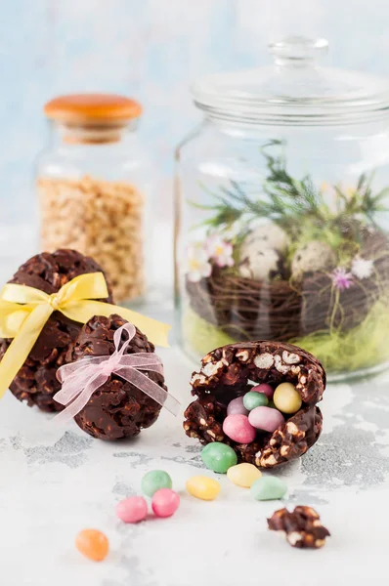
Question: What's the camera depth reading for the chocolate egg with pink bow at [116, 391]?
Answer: 821 mm

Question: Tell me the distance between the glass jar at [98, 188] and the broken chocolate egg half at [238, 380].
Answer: 291 mm

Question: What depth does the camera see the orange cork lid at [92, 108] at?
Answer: 1037 mm

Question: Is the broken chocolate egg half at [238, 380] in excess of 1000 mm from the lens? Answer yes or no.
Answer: no

